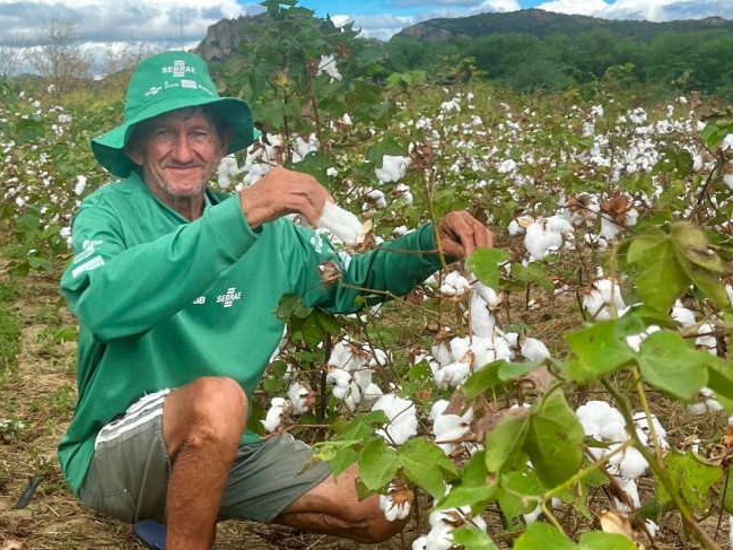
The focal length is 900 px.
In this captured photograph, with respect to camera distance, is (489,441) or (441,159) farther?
(441,159)

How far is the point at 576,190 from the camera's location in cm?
314

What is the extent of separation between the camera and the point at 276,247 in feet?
8.60

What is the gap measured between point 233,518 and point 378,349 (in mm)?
831

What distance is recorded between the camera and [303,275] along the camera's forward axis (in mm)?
2689

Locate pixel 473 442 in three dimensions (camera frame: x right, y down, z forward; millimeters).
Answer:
(160, 249, 1333)

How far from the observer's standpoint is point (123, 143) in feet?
8.29

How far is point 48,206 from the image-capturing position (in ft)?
18.2

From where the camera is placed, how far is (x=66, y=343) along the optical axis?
4.72 meters

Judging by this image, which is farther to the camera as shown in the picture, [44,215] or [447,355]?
[44,215]

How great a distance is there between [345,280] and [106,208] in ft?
2.22

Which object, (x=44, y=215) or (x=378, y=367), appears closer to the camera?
(x=378, y=367)

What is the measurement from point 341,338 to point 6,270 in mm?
4172

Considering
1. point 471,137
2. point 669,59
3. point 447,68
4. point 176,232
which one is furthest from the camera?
point 669,59

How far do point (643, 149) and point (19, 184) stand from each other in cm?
501

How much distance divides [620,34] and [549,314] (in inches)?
782

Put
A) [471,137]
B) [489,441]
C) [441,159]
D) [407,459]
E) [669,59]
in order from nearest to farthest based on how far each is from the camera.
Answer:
[489,441] < [407,459] < [441,159] < [471,137] < [669,59]

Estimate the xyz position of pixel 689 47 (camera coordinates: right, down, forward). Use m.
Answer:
(5.53, -3.89, 15.16)

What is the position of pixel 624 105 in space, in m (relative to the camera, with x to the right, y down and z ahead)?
(2.07, -1.36, 7.14)

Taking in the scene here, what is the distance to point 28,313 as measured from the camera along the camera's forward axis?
203 inches

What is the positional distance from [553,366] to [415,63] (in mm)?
13508

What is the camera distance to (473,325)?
1.57 meters

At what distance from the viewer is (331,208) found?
1.90 m
